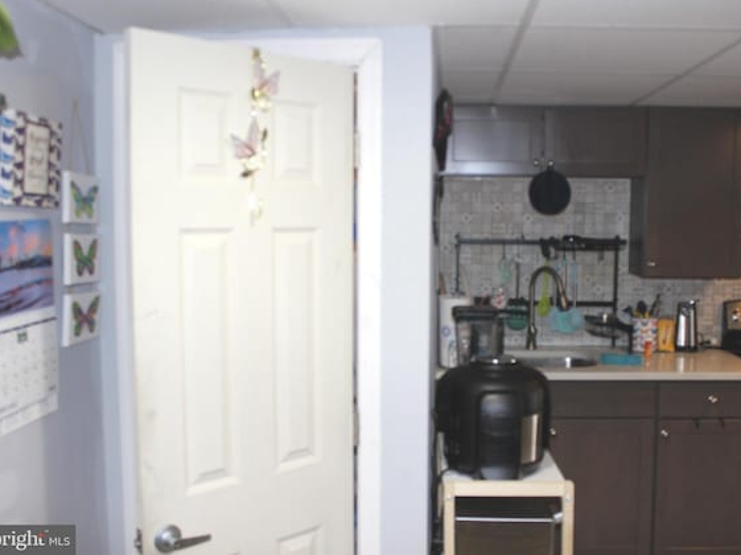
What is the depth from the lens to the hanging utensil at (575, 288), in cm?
351.0
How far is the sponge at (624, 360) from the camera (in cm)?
314.5
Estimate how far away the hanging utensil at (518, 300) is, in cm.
347.7
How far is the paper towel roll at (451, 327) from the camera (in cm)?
288.7
